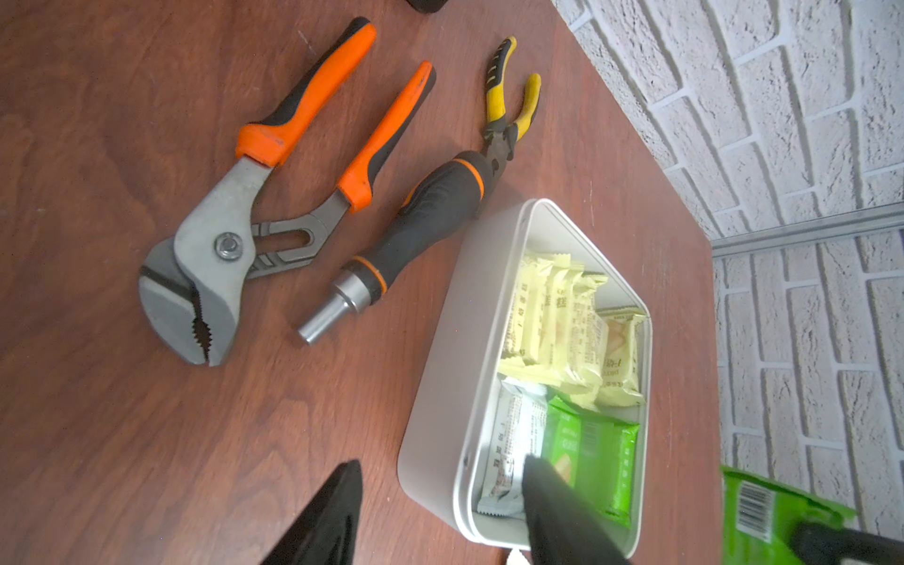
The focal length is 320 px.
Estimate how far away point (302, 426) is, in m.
0.153
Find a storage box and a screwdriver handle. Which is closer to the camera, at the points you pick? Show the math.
Storage box: at (444, 452), depth ~ 15.6 cm
Screwdriver handle: at (440, 205), depth ~ 18.1 cm
Depths: 15.6 < 18.1
Closer to the camera: storage box
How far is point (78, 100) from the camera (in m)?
0.118
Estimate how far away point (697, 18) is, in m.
0.367
